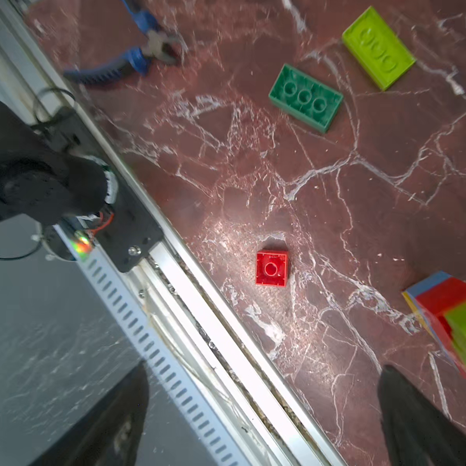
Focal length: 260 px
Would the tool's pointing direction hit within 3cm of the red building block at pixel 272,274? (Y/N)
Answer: N
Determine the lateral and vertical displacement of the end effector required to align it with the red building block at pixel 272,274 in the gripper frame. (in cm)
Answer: 0.8 to the right; 7.1 down
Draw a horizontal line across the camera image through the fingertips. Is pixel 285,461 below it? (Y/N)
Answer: Y
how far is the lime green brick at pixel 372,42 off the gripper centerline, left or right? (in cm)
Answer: 10.1 to the right
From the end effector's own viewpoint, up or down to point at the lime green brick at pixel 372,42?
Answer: up
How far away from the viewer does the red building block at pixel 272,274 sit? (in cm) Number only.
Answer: 26.9
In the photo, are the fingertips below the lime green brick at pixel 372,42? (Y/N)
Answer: Y
